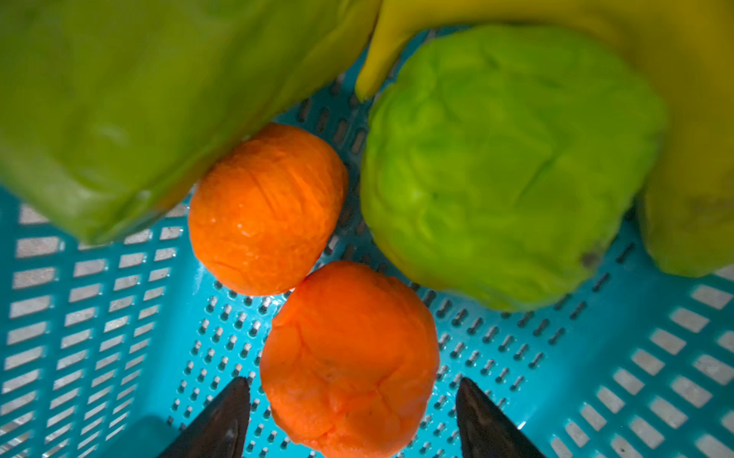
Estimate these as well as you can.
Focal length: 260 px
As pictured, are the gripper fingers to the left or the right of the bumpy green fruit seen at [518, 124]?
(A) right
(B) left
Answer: B
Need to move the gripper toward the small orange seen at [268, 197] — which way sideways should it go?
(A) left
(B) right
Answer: A
